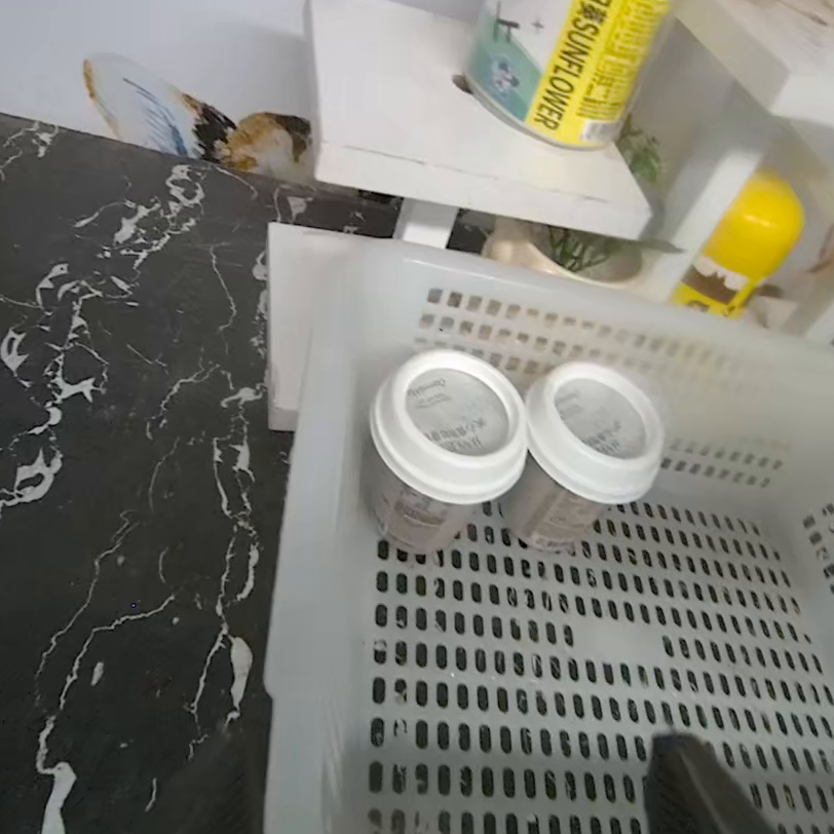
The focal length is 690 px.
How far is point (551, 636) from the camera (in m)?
0.341
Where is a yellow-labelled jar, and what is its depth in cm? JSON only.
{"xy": [755, 238], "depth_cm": 42.9}
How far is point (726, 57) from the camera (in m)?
0.292
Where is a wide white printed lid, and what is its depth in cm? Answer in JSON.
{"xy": [447, 414], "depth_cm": 30.8}
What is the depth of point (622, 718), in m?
0.320
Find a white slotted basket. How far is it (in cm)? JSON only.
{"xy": [474, 680], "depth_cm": 31.0}
